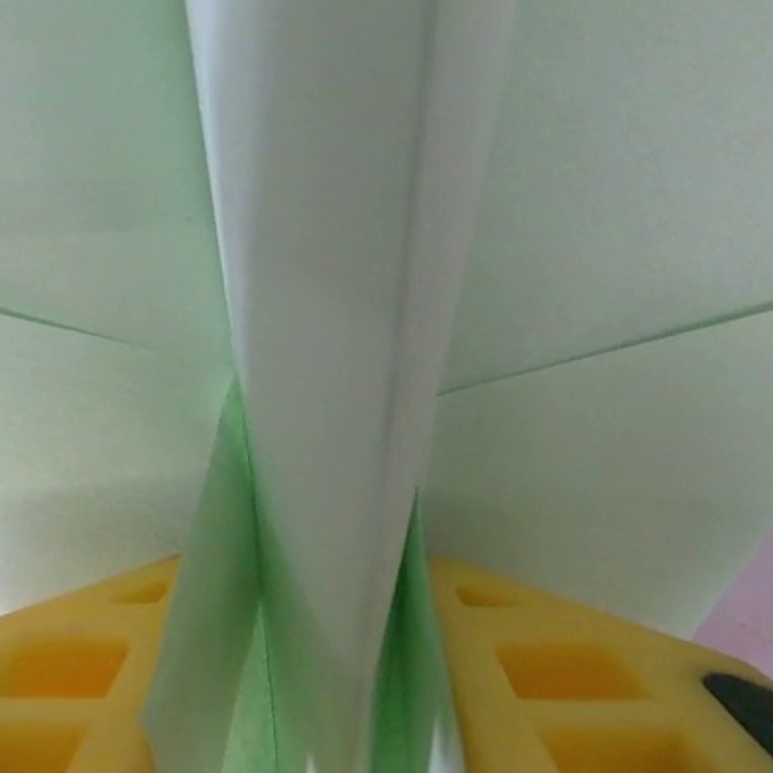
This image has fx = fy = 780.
the light-green paper plane at (x=339, y=187) from gripper fingertips: 49 mm
